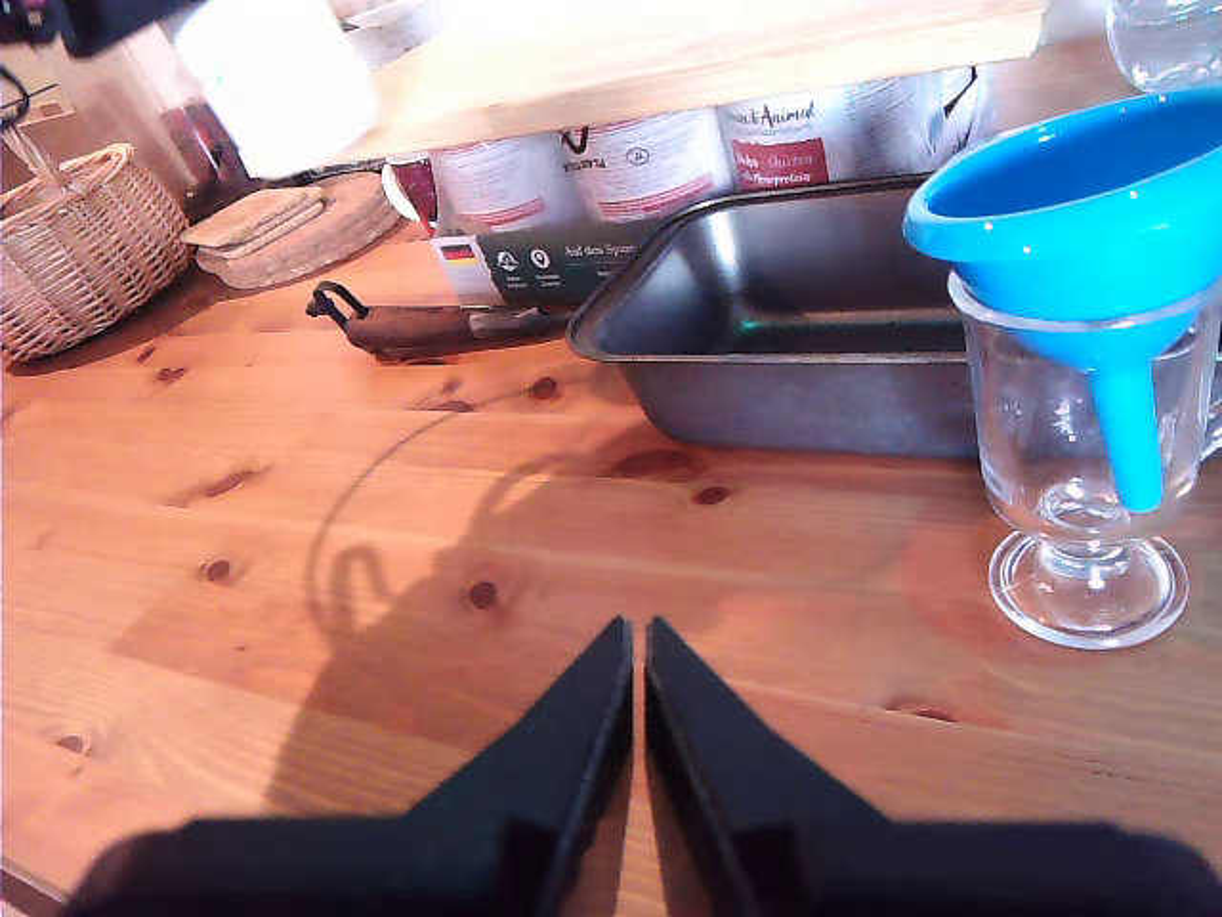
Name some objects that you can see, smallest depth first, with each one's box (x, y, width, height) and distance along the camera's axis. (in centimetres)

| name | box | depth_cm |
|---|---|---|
| blue plastic funnel | [903, 88, 319, 424] | 17.8 |
| clear glass mug | [949, 275, 273, 375] | 26.6 |
| wooden board | [0, 275, 1222, 642] | 43.1 |
| wooden board | [336, 0, 708, 160] | 44.1 |
| dark metal loaf pan | [569, 176, 407, 281] | 45.7 |
| black cardboard box | [432, 220, 227, 86] | 54.0 |
| brown wooden handle | [344, 306, 131, 46] | 57.3 |
| wicker basket | [0, 130, 191, 233] | 76.7 |

